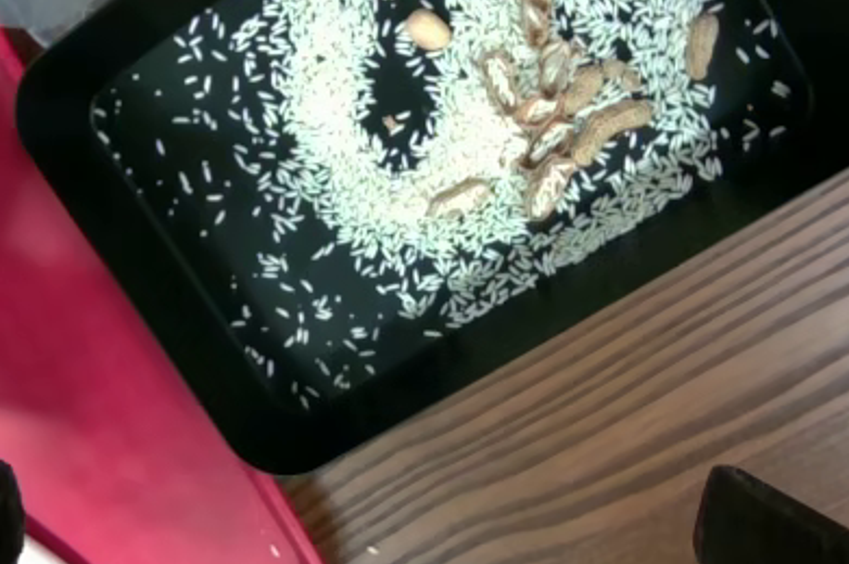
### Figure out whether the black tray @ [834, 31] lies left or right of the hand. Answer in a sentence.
Measured against the claw, the black tray @ [834, 31] lies right.

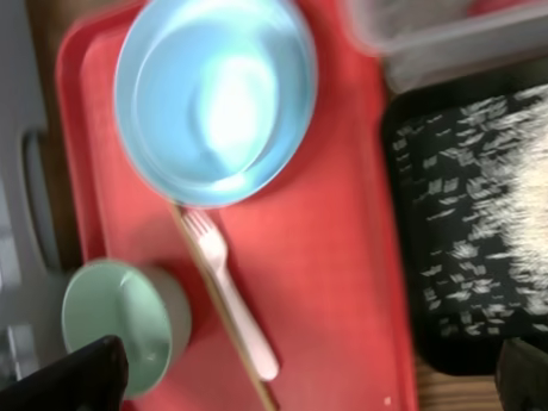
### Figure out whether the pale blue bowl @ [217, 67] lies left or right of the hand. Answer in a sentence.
Measured against the claw, the pale blue bowl @ [217, 67] lies left.

